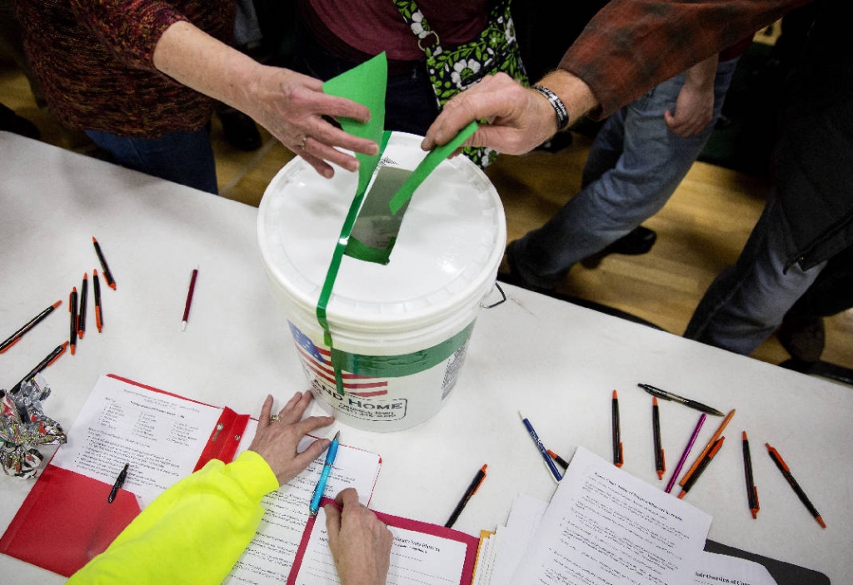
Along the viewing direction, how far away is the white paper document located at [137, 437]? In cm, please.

~82.3 centimeters

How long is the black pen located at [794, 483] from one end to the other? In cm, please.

~14.5 centimeters

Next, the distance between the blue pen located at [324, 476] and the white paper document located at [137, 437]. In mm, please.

~273 millimeters

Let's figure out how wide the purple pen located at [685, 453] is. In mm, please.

~9 millimeters

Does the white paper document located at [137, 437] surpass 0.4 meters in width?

no

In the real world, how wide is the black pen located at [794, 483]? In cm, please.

~1.0 centimeters

